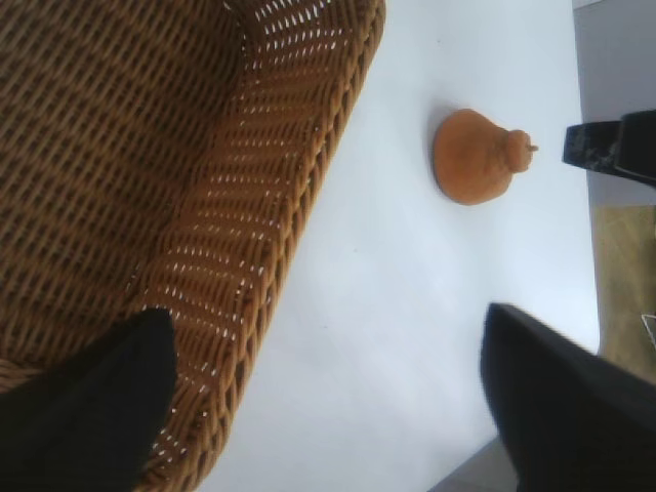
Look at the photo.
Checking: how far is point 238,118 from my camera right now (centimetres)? Approximately 29.7 cm.
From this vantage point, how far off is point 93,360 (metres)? Approximately 0.093 m.
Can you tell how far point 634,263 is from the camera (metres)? Approximately 2.158 m.
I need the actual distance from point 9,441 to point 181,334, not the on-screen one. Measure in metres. Approximately 0.186 m.
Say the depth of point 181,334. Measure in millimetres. Approximately 248 mm.
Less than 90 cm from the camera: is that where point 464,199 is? Yes.
